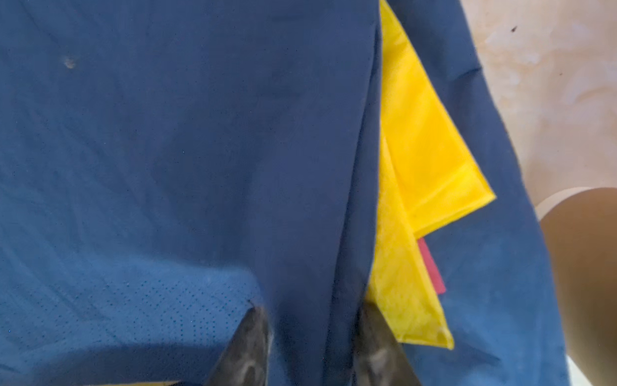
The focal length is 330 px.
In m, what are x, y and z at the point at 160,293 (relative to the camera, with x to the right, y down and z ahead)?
(-0.050, 0.031, 0.120)

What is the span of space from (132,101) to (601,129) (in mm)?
193

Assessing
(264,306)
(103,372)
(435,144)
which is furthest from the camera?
(103,372)

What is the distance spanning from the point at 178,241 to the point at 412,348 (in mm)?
78

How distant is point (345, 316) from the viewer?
0.313 feet

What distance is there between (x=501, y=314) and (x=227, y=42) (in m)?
0.108

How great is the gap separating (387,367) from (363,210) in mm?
34

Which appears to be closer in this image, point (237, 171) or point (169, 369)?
point (237, 171)

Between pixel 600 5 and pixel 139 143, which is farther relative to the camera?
pixel 600 5

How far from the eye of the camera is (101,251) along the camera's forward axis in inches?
4.54

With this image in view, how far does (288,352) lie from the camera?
4.06 inches

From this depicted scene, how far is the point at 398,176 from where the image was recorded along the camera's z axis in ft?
0.298

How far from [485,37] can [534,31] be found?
2.1cm

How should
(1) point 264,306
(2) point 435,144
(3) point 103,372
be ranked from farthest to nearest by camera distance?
(3) point 103,372 > (1) point 264,306 > (2) point 435,144

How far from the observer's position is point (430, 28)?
9.1 centimetres

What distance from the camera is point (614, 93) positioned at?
14.2 cm

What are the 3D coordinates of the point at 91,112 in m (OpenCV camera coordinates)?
(-0.072, -0.025, 0.108)

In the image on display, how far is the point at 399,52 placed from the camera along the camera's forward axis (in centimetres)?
8.8

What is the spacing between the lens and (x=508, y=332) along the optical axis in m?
0.095

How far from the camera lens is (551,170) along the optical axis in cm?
15.0

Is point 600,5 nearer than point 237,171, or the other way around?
point 237,171

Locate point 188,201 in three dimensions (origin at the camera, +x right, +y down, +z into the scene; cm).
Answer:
(-4.0, 0.2, 11.3)
